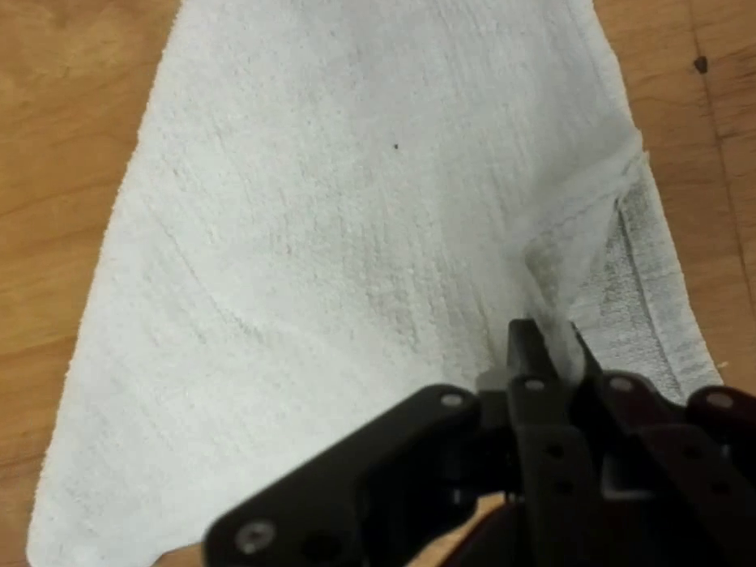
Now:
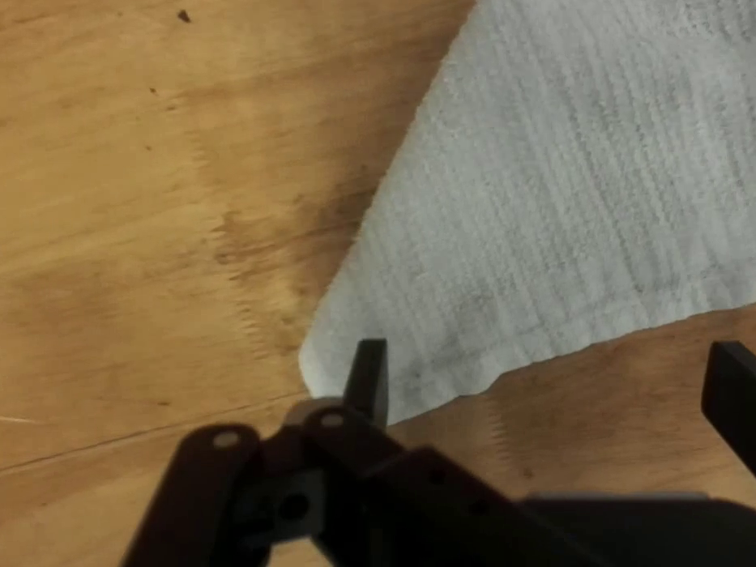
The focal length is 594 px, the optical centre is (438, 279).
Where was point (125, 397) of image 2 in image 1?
out of view
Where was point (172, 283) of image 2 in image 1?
out of view
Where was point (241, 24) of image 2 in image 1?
out of view
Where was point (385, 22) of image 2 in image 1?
[61, 327]
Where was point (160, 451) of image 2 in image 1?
out of view
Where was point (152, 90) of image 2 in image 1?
out of view
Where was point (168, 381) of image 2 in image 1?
out of view
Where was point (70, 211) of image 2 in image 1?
out of view
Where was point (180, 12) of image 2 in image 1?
out of view
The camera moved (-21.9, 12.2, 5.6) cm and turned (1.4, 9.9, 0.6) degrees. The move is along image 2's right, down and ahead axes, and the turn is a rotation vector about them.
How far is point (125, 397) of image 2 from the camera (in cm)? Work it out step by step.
Match in image 1: out of view, so can't triangulate
Estimated depth ≈ 22.8 cm
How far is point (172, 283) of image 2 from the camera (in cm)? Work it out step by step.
Match in image 1: out of view, so can't triangulate
Estimated depth ≈ 22.0 cm
